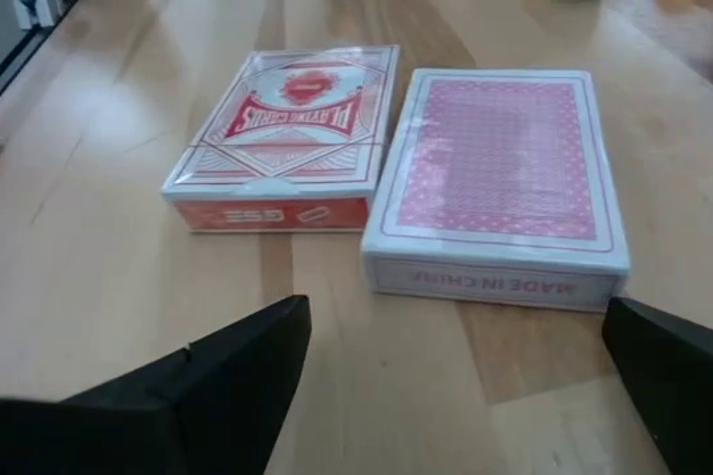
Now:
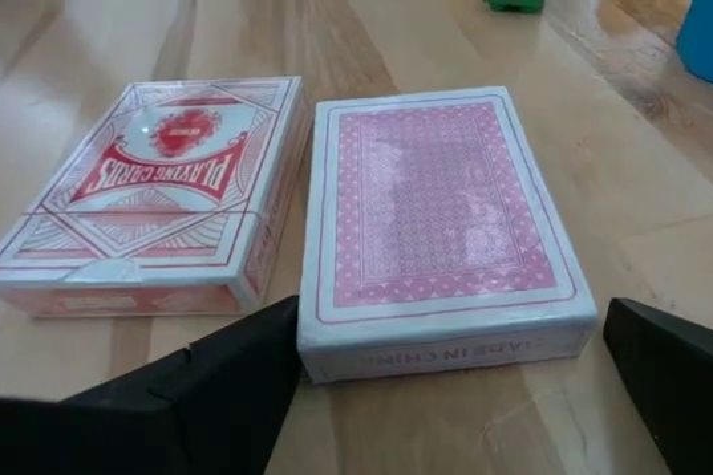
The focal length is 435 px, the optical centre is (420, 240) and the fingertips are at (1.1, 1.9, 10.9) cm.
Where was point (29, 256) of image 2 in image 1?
[203, 175]
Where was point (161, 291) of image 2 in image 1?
[309, 203]
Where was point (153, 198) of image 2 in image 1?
[292, 134]
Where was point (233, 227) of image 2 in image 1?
[365, 155]
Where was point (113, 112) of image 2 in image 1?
[243, 73]
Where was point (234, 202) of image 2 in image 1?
[362, 137]
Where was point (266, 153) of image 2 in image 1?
[381, 101]
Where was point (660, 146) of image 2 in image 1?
out of view
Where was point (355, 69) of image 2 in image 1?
[437, 48]
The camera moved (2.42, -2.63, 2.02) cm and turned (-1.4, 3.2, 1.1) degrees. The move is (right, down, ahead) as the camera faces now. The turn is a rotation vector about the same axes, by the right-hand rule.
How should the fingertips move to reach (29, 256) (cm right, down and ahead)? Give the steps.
Same point in image 1: (203, 175)
Lens distortion: small
With the camera's turn undone = (203, 175) rotated by (1.4, -3.2, -1.1) degrees = (169, 167)
Shift in x = 169 − 29 = 140 px
Pixels from centre = 169 − 420 = -251 px
Depth = (focal length × move right − pixels from centre × move ahead) / shift = (435 × 2.42 − (-251) × 2.02) / 140 = (1052.7 − (-507.02)) / 140 = 1559.72 / 140 = 11.1 cm
Right of the camera = (x − centre x) × depth / focal length = (29 − 420) × 11.1 / 435 = -10.0 cm
Down from the camera = (y − centre y) × depth / focal length = (256 − 240) × 11.1 / 435 = 0.4 cm
From the fingertips = (right, down, depth) − fingertips = (-10.0, 0.4, 11.1) − (1.1, 1.9, 10.9) = (-11.1, -1.5, 0.2) cm
Between the fingers? no
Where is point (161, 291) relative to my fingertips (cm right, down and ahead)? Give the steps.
Same point in image 1: (309, 203)
Lens distortion: small
With the camera's turn undone = (309, 203) rotated by (1.4, -3.2, -1.1) degrees = (282, 194)
Shift in x = 282 − 161 = 121 px
Pixels from centre = 282 − 420 = -138 px
Depth = (focal length × move right − pixels from centre × move ahead) / shift = (435 × 2.42 − (-138) × 2.02) / 121 = (1052.7 − (-278.76)) / 121 = 1331.46 / 121 = 11.0 cm
Right of the camera = (x − centre x) × depth / focal length = (161 − 420) × 11.0 / 435 = -6.5 cm
Down from the camera = (y − centre y) × depth / focal length = (291 − 240) × 11.0 / 435 = 1.3 cm
From the fingertips = (right, down, depth) − fingertips = (-6.5, 1.3, 11.0) − (1.1, 1.9, 10.9) = (-7.6, -0.6, 0.1) cm
Between the fingers? no
